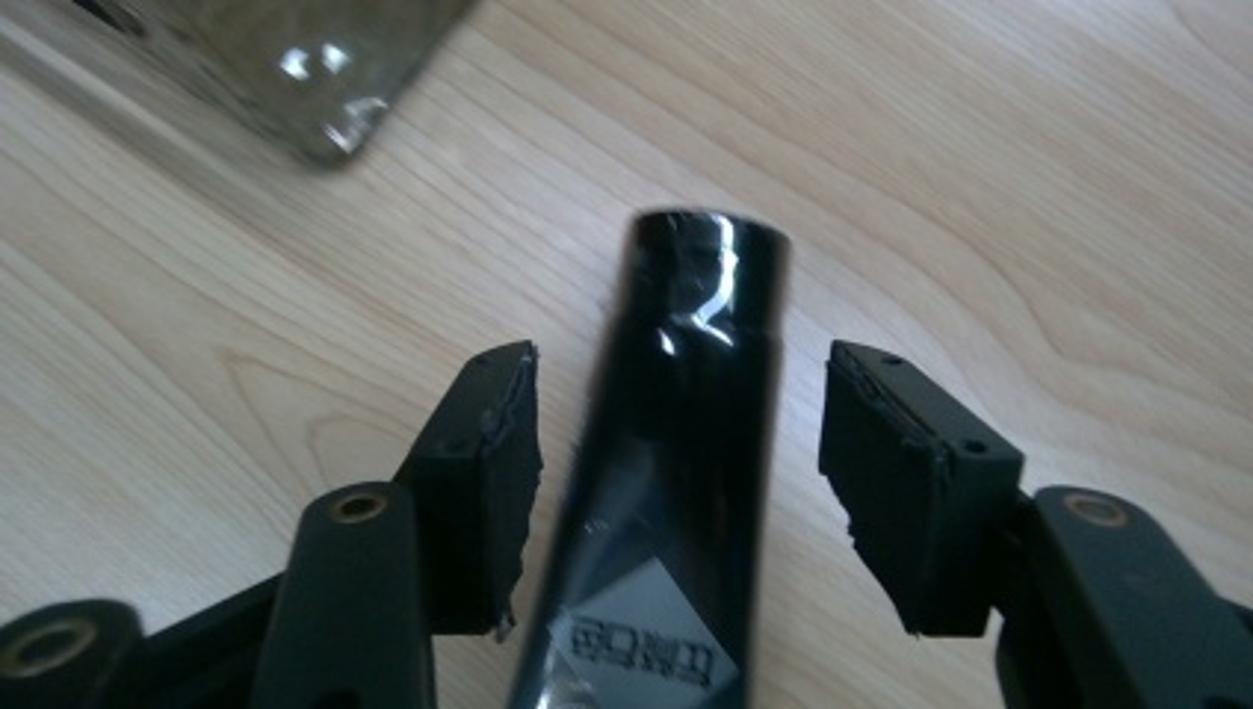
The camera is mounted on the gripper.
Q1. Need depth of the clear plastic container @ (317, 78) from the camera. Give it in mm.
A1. 150 millimeters.

